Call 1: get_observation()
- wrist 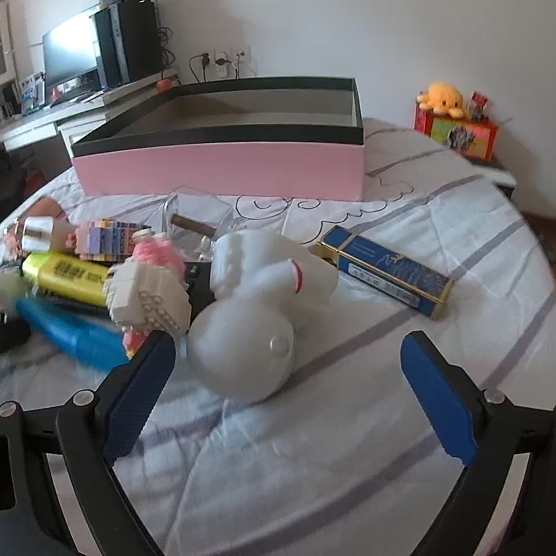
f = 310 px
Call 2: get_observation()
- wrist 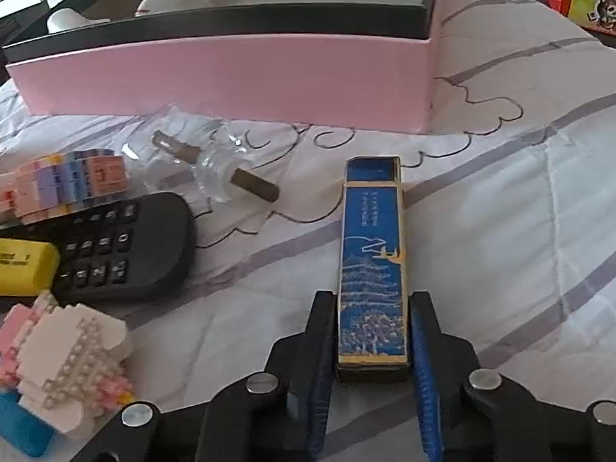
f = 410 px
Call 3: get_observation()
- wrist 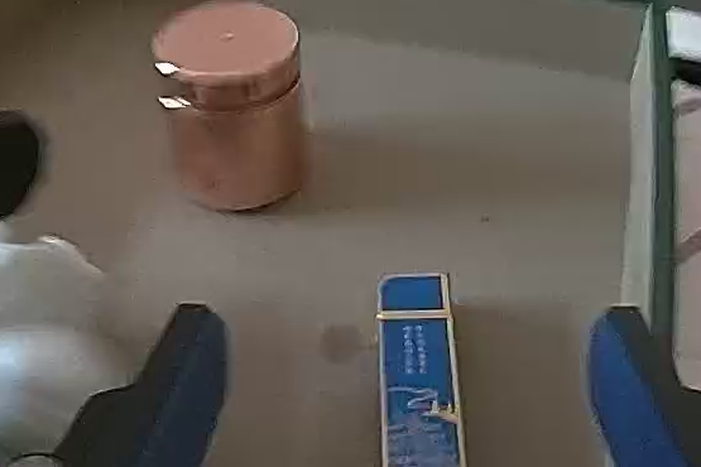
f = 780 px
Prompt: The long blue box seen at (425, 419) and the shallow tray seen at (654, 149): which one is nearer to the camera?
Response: the long blue box

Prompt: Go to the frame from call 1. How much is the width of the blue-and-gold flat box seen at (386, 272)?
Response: 2.3 centimeters

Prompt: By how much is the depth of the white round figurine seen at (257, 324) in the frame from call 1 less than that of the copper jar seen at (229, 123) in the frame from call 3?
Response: 12.7 centimeters

